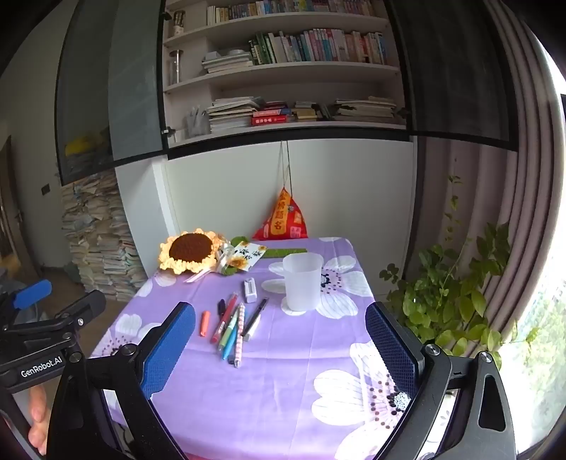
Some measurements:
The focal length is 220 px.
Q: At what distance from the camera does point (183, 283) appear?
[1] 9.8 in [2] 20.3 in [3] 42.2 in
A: [2]
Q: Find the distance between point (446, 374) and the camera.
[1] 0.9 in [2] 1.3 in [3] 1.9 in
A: [3]
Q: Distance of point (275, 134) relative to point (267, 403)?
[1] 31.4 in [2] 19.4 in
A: [1]
